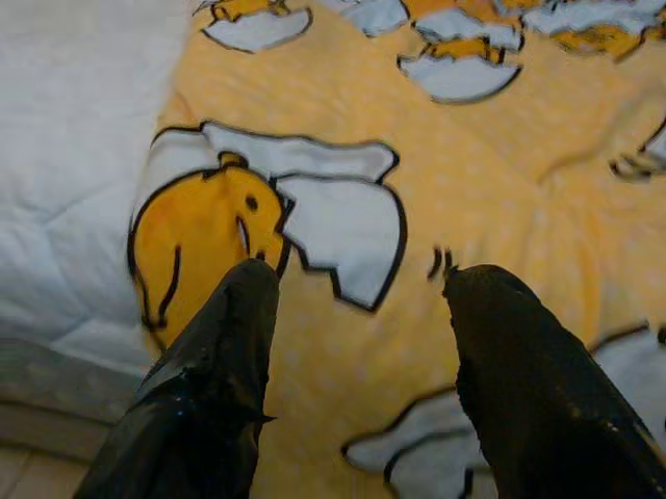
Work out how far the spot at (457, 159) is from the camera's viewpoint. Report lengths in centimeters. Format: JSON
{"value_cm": 32.8}
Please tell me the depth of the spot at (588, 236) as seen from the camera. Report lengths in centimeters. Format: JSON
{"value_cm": 28.6}
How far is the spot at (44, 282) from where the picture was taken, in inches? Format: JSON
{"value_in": 13.3}
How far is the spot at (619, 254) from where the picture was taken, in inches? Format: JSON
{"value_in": 11.0}
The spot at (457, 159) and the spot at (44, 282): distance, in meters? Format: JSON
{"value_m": 0.348}
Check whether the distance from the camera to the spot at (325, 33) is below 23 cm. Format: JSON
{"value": false}
